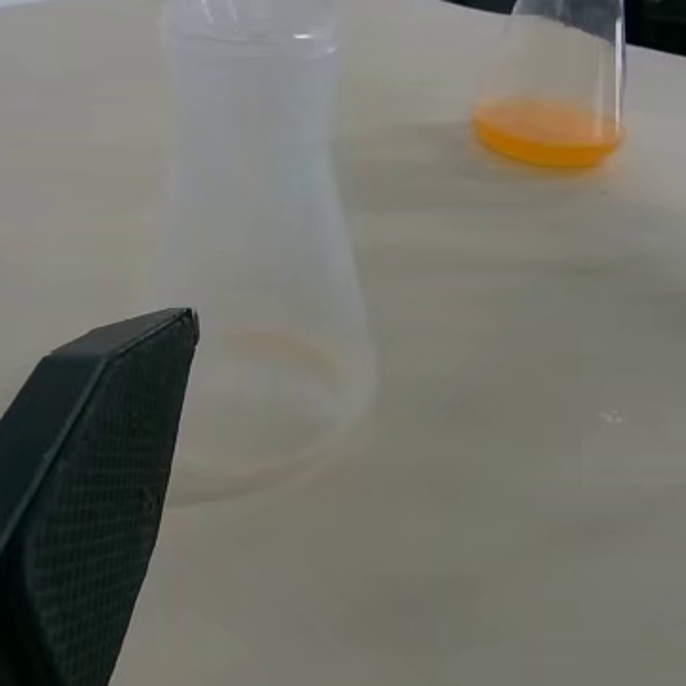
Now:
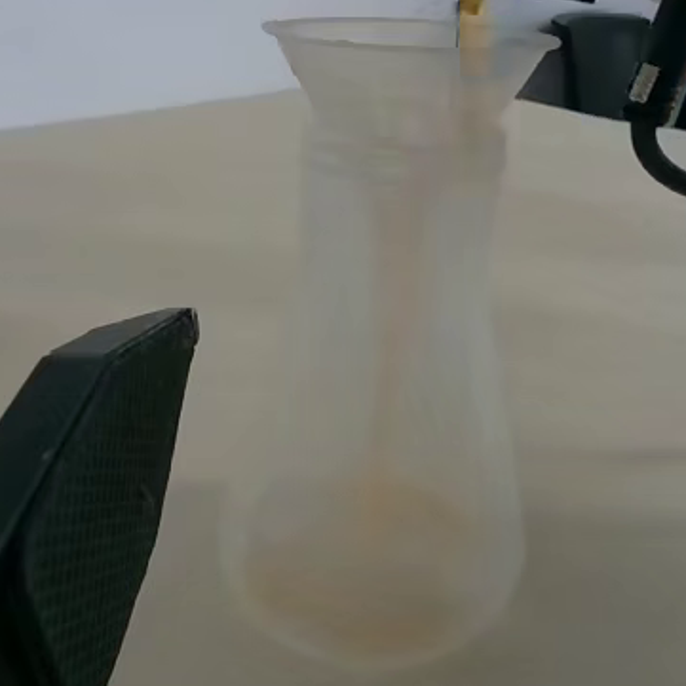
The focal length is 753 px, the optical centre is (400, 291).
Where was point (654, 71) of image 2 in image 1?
moved
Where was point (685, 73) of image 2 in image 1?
moved
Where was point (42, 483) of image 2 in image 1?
on the gripper
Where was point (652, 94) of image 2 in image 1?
moved
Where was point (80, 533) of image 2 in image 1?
on the gripper
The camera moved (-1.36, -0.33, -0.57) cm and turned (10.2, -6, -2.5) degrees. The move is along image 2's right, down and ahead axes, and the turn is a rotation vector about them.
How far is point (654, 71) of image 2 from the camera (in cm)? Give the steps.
Same point in image 1: it moved, so can't triangulate
Depth ≈ 16.8 cm
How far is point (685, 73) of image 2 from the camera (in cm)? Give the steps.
Same point in image 1: it moved, so can't triangulate
Depth ≈ 16.8 cm
